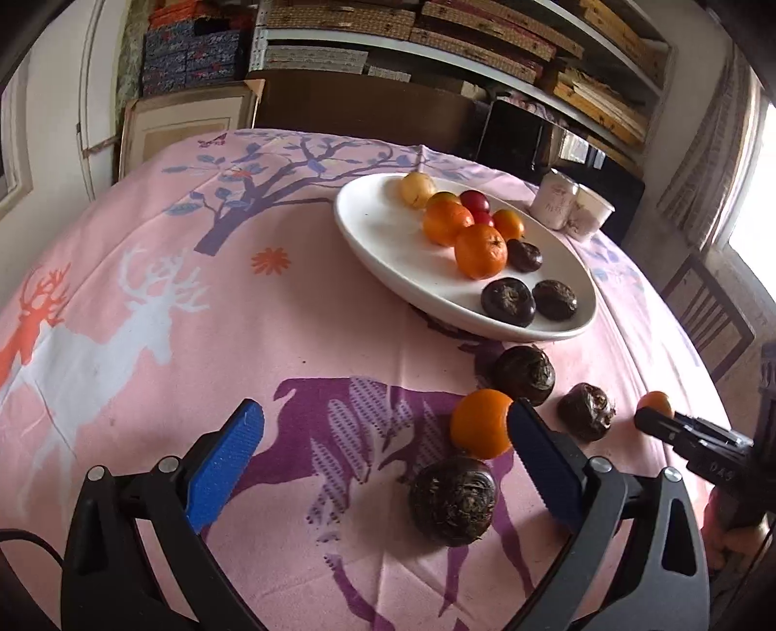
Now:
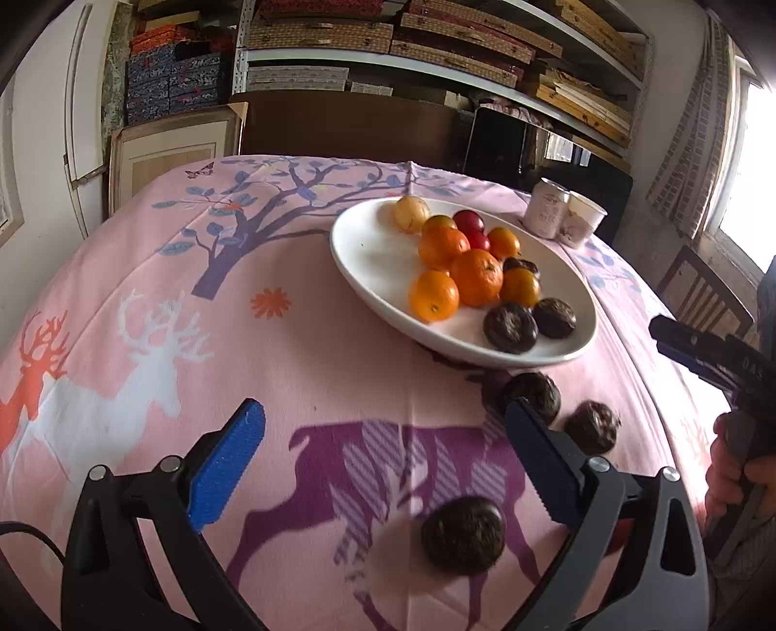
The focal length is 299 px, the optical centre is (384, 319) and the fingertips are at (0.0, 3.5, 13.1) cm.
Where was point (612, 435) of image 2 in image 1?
[606, 420]
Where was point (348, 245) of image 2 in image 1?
[352, 214]
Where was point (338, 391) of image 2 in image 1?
[329, 348]
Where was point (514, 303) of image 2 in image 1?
[514, 278]
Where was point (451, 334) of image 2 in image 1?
[448, 299]
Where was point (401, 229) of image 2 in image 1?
[406, 203]
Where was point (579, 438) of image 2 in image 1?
[572, 419]
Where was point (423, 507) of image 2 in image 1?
[406, 471]
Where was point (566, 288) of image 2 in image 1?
[569, 273]
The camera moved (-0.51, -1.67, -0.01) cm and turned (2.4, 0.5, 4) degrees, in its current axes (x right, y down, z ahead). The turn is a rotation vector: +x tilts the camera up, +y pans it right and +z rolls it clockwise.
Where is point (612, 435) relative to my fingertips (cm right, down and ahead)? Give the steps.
Match in image 1: (606, 420)
Lens distortion: too large to triangulate
Depth by eye: about 15.1 cm
Right of the camera: about 15.9 cm
Down from the camera: about 8.0 cm
Offset = (right, down, depth) - fingertips = (15.9, 8.0, 15.1) - (0.0, 3.5, 13.1) = (15.9, 4.5, 2.0) cm
Is that point where the fingertips would close? no
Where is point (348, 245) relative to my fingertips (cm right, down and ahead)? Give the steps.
Match in image 1: (352, 214)
Lens distortion: too large to triangulate
Depth by eye: about 25.4 cm
Right of the camera = (x - centre x) * depth / focal length = (348 - 384) * 25.4 / 299 = -3.1 cm
Down from the camera = (y - centre y) * depth / focal length = (245 - 319) * 25.4 / 299 = -6.3 cm
Offset = (right, down, depth) - fingertips = (-3.1, -6.3, 25.4) - (0.0, 3.5, 13.1) = (-3.1, -9.8, 12.3) cm
Is that point where the fingertips would close? no
